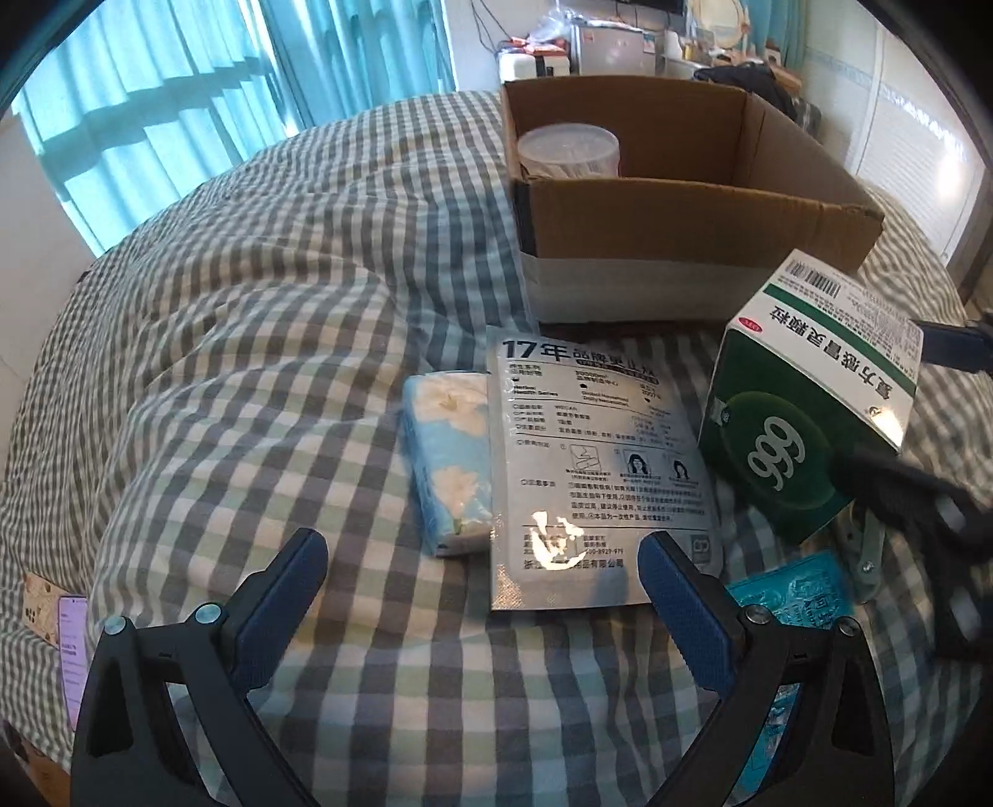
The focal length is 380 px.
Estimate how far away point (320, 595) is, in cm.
10.4
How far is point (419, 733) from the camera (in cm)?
7.6
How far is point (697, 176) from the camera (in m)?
0.259
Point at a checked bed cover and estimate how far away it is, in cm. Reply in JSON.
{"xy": [280, 298], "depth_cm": 20.3}
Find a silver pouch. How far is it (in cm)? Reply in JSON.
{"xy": [596, 472], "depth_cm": 14.2}
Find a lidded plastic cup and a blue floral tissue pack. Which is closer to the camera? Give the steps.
Lidded plastic cup: pixel (568, 153), depth ≈ 16.9 cm
Blue floral tissue pack: pixel (450, 460), depth ≈ 13.5 cm
Depths: 13.5 < 16.9
Closer: blue floral tissue pack
